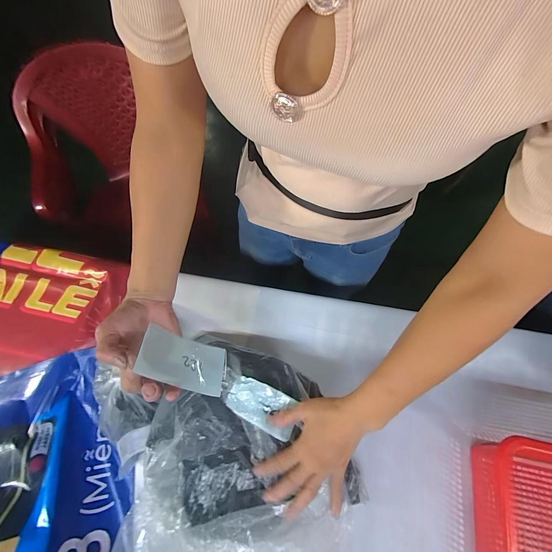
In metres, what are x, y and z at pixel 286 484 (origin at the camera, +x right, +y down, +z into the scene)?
(0.013, 0.254, 0.328)

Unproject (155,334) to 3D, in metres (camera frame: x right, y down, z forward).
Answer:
(-0.135, 0.066, 0.302)

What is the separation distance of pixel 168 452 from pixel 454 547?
1.350 feet

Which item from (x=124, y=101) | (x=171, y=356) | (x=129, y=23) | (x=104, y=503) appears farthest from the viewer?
(x=124, y=101)

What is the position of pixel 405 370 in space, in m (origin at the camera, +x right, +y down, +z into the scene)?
(0.137, 0.100, 0.285)

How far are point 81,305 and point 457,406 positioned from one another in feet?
2.34

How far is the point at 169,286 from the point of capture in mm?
341

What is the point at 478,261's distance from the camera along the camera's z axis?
0.841 feet

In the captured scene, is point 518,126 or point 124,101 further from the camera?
point 124,101

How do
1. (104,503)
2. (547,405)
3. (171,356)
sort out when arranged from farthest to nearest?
(547,405) → (104,503) → (171,356)

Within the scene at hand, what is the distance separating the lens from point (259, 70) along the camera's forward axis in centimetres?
16.9

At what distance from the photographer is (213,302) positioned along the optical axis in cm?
52.8

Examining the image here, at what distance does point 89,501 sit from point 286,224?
507mm

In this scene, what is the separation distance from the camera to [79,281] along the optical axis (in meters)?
0.55

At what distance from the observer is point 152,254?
0.33 meters

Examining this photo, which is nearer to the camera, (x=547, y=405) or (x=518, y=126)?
(x=518, y=126)

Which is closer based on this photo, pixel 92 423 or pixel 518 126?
pixel 518 126

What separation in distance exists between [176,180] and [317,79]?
7.97 inches

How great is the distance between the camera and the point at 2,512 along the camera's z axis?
364 mm

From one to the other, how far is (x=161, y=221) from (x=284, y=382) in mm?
276

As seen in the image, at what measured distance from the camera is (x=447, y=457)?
1.335 feet

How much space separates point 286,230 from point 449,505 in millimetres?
460

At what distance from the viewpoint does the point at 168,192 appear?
316 mm
